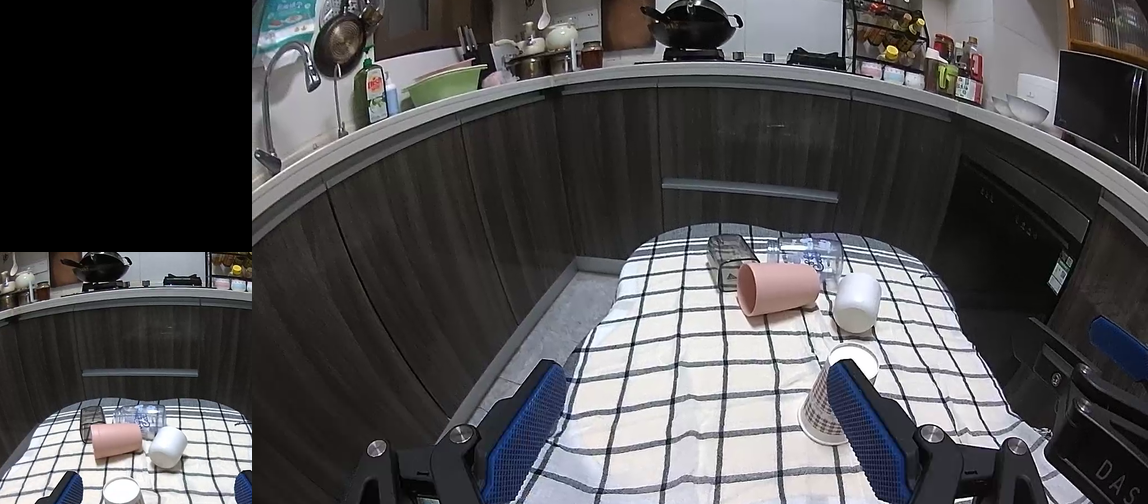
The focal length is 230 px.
Please tell me the depth of pixel x=153, y=474 as seen from the camera.
~419 mm
Please tell me the depth of the pink plastic tumbler @ x=116, y=440 as seen from the camera.
~460 mm
Please tell me the depth of pixel x=74, y=312 as seen from the camera.
~1074 mm
Please tell me the depth of pixel x=225, y=450 as seen from the camera.
~454 mm
Please tell me the depth of pixel x=248, y=314 as seen from the camera.
~896 mm
Please tell me the depth of pixel x=187, y=434 as seen from the camera.
~530 mm
What depth does the camera see pixel x=134, y=475 at?
~423 mm
How far away does pixel x=212, y=394 sit from the point where this was shot?
~1079 mm
